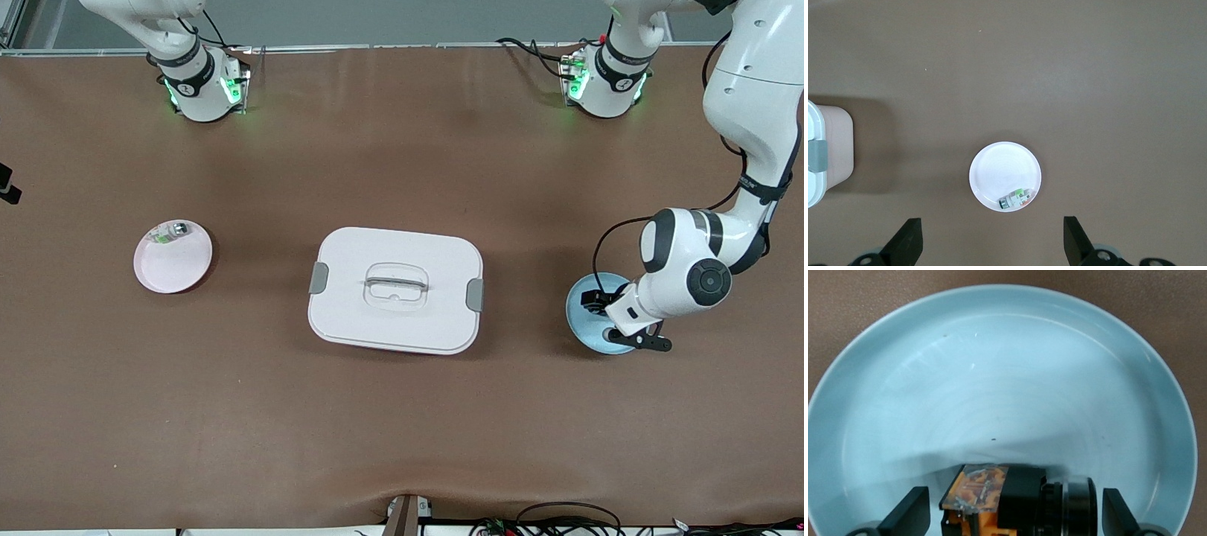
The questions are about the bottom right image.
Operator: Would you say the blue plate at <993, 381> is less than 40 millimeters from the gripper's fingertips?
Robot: No
